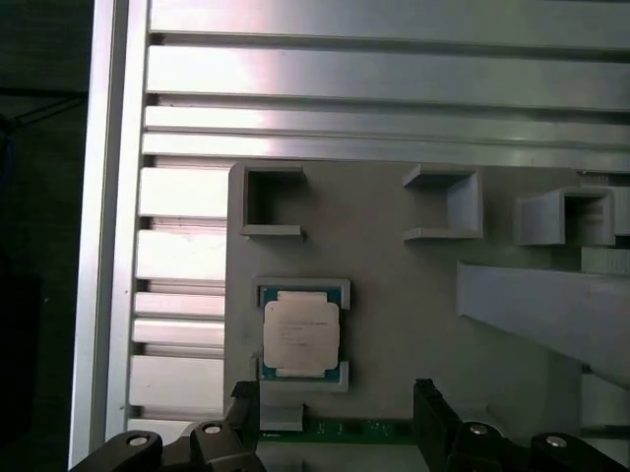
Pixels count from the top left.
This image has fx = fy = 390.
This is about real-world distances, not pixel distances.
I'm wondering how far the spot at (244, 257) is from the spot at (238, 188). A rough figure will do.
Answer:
5 cm
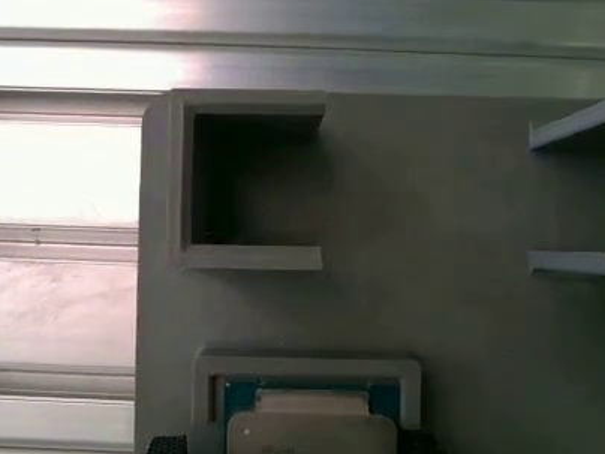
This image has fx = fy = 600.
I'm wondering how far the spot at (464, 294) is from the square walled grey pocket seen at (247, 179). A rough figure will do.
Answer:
7 cm
